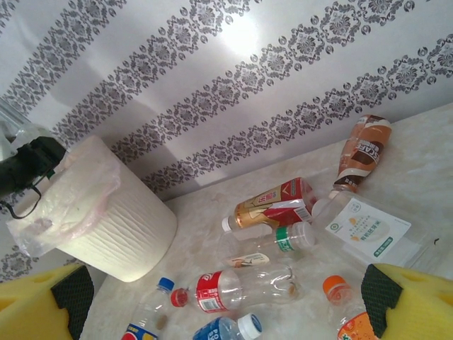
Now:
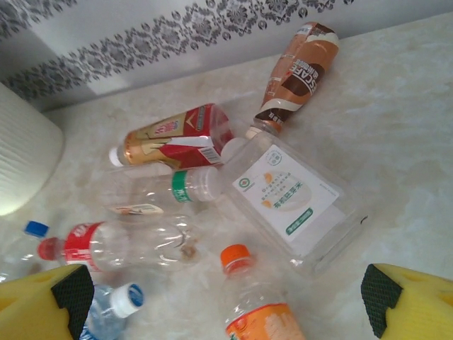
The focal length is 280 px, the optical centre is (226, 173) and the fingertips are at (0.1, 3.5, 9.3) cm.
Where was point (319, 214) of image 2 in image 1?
[398, 240]
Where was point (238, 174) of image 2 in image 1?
[328, 221]
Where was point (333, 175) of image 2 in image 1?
[404, 213]
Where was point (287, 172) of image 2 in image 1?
[366, 215]
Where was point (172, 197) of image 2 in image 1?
[277, 247]
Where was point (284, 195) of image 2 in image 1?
[367, 231]
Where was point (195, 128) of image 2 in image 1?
[289, 194]
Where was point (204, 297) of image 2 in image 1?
[312, 326]
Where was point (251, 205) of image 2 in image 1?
[343, 241]
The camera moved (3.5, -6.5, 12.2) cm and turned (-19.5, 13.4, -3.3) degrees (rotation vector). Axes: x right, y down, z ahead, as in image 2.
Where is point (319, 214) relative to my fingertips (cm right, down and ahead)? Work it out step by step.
In image 1: (398, 240)
Lens distortion: small
With the camera's turn undone = (398, 240) rotated by (19.5, -13.4, 3.3) degrees = (314, 148)
Disparity in y = 148 − 214 = -66 px
Pixels from centre = 148 − 173 = -25 px
Depth = (focal length × move down − pixels from centre × move ahead) / disparity = (280 × (-6.5) − (-25) × 12.2) / (-66) = (-1820 − (-305)) / (-66) = -1515 / (-66) = 23.0 cm
Right of the camera = (x − centre x) × depth / focal length = (319 − 226) × 23.0 / 280 = 7.6 cm
Down from the camera = (y − centre y) × depth / focal length = (214 − 173) × 23.0 / 280 = 3.4 cm
Offset = (right, down, depth) − fingertips = (7.6, 3.4, 23.0) − (0.1, 3.5, 9.3) = (7.5, -0.1, 13.7) cm
Would the fingertips close on that exact spot? no
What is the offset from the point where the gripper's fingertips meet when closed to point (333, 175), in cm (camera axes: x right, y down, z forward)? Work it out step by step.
In image 1: (404, 213)
Lens distortion: small
With the camera's turn undone = (404, 213) rotated by (19.5, -13.4, 3.3) degrees = (323, 125)
Disparity in y = 125 − 175 = -50 px
Pixels from centre = 125 − 173 = -48 px
Depth = (focal length × move down − pixels from centre × move ahead) / disparity = (280 × (-6.5) − (-48) × 12.2) / (-50) = (-1820 − (-585.6)) / (-50) = -1234.4 / (-50) = 24.7 cm
Right of the camera = (x − centre x) × depth / focal length = (333 − 226) × 24.7 / 280 = 9.4 cm
Down from the camera = (y − centre y) × depth / focal length = (175 − 173) × 24.7 / 280 = 0.2 cm
Offset = (right, down, depth) − fingertips = (9.4, 0.2, 24.7) − (0.1, 3.5, 9.3) = (9.3, -3.3, 15.4) cm
Would the fingertips close on that exact spot? no
